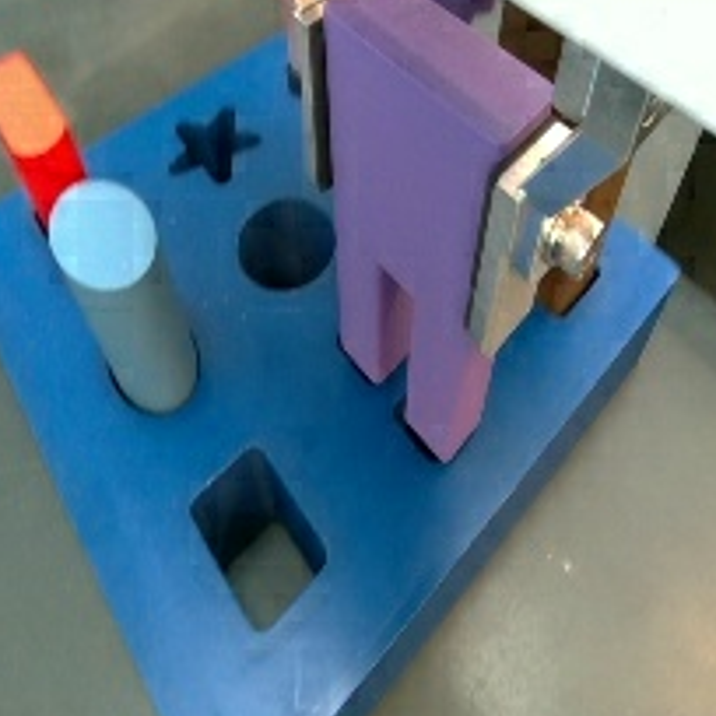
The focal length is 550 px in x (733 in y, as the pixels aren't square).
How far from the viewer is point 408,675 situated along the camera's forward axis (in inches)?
8.13

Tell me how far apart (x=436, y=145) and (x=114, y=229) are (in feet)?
0.355

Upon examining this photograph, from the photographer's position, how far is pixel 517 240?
0.372 ft

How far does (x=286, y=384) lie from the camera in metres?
0.206

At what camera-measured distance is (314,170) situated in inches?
6.41

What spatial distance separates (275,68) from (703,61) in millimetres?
267

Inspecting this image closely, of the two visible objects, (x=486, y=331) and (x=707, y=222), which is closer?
(x=486, y=331)

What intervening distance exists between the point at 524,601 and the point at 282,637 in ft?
0.337

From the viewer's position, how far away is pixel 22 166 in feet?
0.641

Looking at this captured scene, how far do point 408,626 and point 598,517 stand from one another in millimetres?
106

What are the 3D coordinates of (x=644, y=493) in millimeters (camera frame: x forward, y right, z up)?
(235, 125, -44)

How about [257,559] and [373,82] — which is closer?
[373,82]

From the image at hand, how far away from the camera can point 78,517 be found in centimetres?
18.5

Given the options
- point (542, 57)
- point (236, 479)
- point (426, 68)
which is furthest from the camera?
point (236, 479)

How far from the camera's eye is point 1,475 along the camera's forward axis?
0.819 ft

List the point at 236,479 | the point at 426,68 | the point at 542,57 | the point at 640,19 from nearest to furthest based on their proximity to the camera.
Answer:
the point at 640,19
the point at 426,68
the point at 542,57
the point at 236,479

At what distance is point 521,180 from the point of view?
0.354ft

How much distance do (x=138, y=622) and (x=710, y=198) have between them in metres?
0.284

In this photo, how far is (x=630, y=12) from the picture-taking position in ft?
0.214

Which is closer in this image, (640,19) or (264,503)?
(640,19)

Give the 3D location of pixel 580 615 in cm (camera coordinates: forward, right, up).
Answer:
(21.4, 8.8, -7.6)

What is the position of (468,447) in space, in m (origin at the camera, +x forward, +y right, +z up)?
(0.193, 0.039, -0.024)

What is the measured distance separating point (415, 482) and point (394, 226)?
0.233 ft
